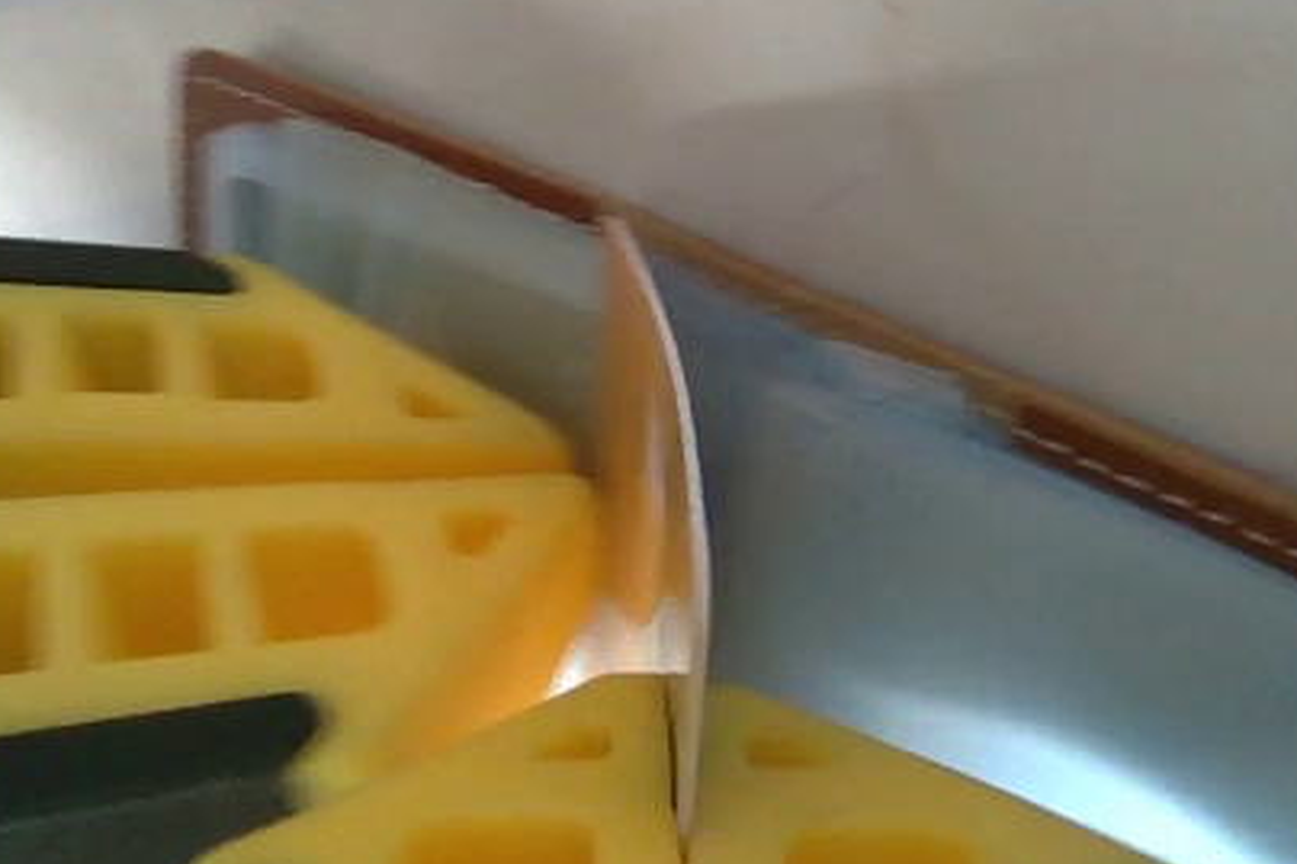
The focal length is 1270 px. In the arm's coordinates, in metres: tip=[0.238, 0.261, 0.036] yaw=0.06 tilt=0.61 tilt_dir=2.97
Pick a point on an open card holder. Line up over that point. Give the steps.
Open card holder: at (1096, 595)
Going straight down, the gripper lands at: (832, 602)
Gap right in the image ≈ 0.023 m
Gap up in the image ≈ 0.009 m
Image right, in the arm's axes = (cos(yaw), sin(yaw)) = (cos(0.06), sin(0.06)) = (0.998, 0.060)
Image up, in the arm's axes = (-sin(yaw), cos(yaw)) = (-0.060, 0.998)
Move = gap right × image right + gap up × image up = 0.023 × (0.998, 0.060) + 0.009 × (-0.060, 0.998) = (0.022, 0.010) m
Goal = tip + move = (0.238, 0.261) + (0.022, 0.010) = (0.260, 0.271) m
Length of the move = √(0.022² + 0.010²) = 0.024 m
Already lined up (within 0.02 m)? 0.024 ≥ 0.02, so no
